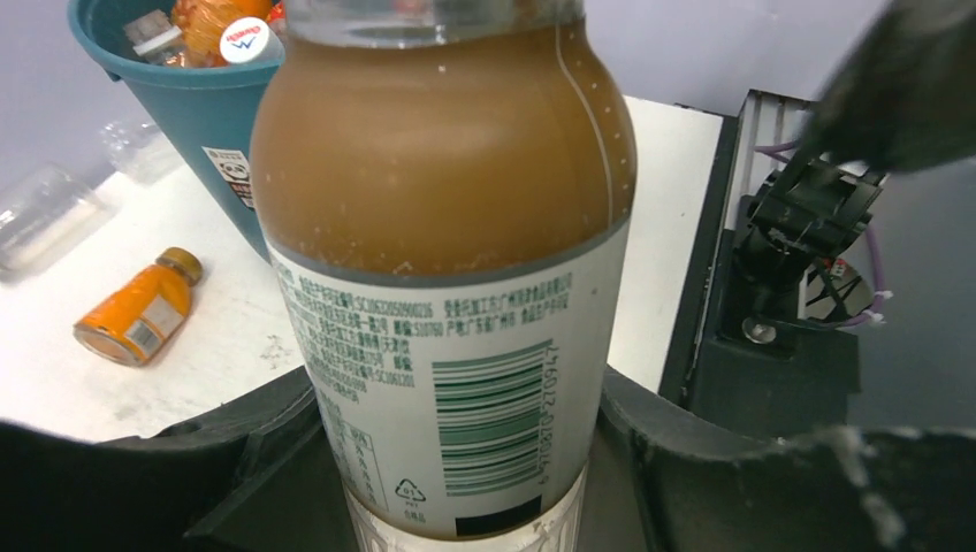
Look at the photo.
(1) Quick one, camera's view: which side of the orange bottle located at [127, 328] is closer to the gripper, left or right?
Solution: right
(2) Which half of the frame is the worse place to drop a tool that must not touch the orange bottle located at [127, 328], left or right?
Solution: left
